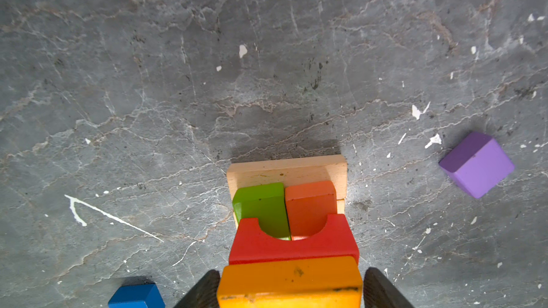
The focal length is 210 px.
* **end effector centering move for the green slab at pixel (257, 202) (mm; positive means right and down):** [-19, -18]
* **Wrist camera up/down from the tool axis toward the blue block at pixel (137, 305):** down
* **wrist-cam vertical offset from the gripper's centerline to the red arch block at pixel (255, 248) (mm; positive means down):** -11
* **the orange block at pixel (310, 199) depth (from camera) (mm):** 117
* **the red arch block at pixel (255, 248) lateral displacement from the fingertips (mm; count right as positive):** -17
* **shift to point the jaws at the orange block at pixel (310, 199) (mm; count right and down as positive):** [11, -19]
* **the purple cube at pixel (477, 164) left-right relation to gripper:** right
* **the blue block at pixel (137, 305) L-R distance from jaws (mm; positive means right):** -123
